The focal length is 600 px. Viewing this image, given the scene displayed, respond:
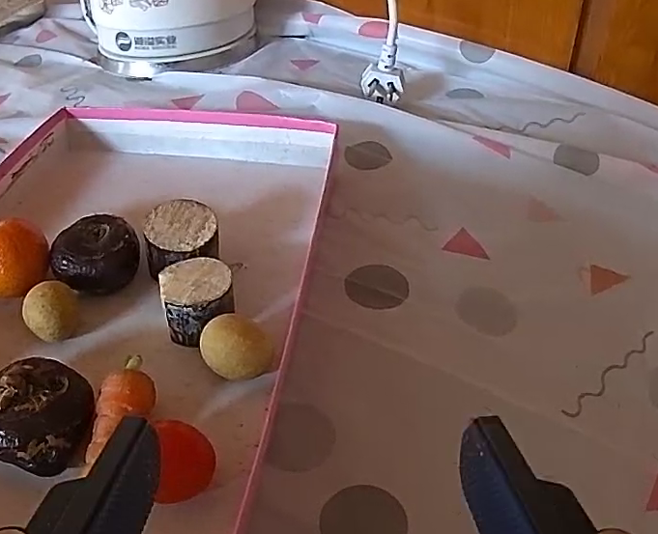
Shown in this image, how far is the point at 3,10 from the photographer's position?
55.3 centimetres

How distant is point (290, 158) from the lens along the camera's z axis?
351mm

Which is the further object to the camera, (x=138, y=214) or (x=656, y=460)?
(x=138, y=214)

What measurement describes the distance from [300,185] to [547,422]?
7.38 inches

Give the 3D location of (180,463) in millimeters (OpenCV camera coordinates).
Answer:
(-48, 63, 180)

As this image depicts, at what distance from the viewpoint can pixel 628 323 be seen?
28.1 centimetres

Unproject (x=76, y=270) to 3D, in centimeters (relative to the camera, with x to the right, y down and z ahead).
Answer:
(-11.3, 0.2, 24.9)

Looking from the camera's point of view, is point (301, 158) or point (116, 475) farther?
point (301, 158)

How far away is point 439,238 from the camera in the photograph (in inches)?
12.43

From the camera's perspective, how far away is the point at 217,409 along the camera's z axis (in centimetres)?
22.1

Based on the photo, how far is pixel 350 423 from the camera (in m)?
0.22

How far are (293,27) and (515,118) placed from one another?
9.04 inches

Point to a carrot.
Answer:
(121, 403)

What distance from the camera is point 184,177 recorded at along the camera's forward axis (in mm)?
340

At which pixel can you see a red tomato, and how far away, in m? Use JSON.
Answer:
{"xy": [182, 461], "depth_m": 0.180}

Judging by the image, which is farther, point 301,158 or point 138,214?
point 301,158

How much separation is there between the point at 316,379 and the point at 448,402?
55mm

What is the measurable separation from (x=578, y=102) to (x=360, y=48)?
0.20 m

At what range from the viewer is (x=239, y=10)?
1.546 feet

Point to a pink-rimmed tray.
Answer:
(292,287)
